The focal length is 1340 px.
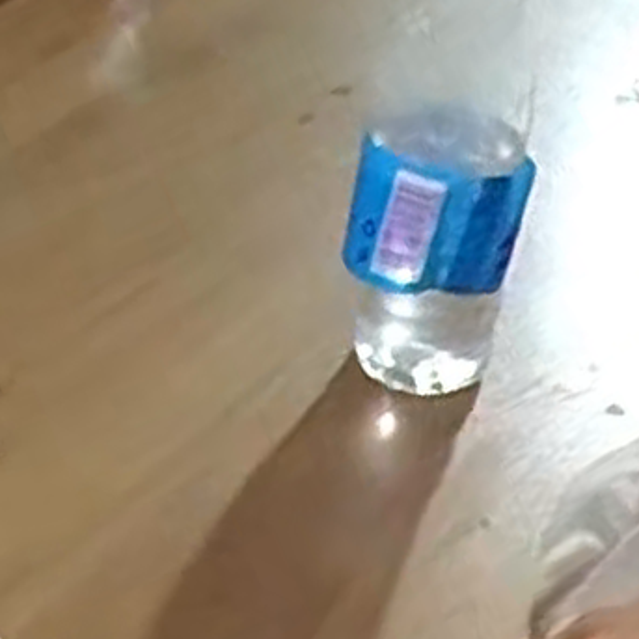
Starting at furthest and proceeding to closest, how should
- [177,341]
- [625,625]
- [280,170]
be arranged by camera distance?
[280,170]
[177,341]
[625,625]

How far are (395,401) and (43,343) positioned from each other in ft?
0.453

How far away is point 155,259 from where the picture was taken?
57.1 cm

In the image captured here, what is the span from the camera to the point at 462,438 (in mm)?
490

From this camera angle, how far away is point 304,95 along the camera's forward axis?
71.0 centimetres

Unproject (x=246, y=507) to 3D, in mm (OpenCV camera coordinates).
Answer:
(-25, 64, 464)

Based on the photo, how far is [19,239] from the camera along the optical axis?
581mm

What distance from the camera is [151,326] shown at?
0.537 meters

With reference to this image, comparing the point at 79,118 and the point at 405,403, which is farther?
the point at 79,118

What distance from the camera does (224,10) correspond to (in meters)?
0.782

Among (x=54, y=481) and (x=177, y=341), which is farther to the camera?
(x=177, y=341)

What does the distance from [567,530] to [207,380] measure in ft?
0.630

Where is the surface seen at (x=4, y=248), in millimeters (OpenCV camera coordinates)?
(-137, -31, 574)

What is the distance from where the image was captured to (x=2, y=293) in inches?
21.67

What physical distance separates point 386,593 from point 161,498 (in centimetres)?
8.3

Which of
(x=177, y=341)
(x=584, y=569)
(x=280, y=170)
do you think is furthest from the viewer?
(x=280, y=170)

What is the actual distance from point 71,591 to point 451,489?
5.28 inches

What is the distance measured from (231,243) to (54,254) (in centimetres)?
7.8

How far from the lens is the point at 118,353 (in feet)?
1.717

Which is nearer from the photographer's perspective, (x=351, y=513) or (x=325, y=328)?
(x=351, y=513)

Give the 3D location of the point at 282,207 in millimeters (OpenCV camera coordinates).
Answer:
(-17, -52, 618)

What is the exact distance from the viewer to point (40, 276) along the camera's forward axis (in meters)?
0.562

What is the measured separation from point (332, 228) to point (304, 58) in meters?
0.191
